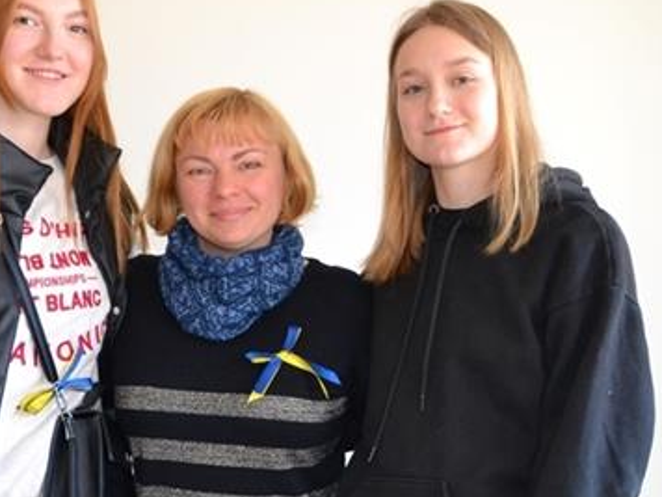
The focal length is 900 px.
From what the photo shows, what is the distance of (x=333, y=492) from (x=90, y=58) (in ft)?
2.51

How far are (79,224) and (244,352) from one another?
0.33 meters

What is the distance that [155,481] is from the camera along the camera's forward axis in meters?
1.36

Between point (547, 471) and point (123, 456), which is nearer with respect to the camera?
point (547, 471)

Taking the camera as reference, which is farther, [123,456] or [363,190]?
[363,190]

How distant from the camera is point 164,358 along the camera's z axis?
1382 millimetres

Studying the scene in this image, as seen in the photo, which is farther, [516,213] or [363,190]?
[363,190]

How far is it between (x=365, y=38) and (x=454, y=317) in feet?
3.93

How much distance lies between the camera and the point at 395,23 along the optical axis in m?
2.31

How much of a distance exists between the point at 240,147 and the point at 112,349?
0.38 meters

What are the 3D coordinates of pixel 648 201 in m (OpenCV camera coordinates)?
(0.79, -0.11, 2.33)

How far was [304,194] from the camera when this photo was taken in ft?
5.04

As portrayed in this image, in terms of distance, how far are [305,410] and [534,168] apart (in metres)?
0.48

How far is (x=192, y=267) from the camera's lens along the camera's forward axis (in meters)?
1.41

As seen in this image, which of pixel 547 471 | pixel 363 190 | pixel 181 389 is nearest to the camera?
pixel 547 471

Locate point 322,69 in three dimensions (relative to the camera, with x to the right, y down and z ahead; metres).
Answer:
(-0.02, -0.44, 2.30)

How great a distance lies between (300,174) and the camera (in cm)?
153

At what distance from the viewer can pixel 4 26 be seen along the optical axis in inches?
51.3

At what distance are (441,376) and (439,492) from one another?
0.52 ft

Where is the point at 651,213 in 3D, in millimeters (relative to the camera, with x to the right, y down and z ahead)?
(801, -84, 2333)

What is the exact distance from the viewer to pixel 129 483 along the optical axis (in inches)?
53.9

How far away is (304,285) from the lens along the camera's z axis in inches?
57.4

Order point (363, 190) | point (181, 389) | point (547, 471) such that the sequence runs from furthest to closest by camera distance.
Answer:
point (363, 190) → point (181, 389) → point (547, 471)
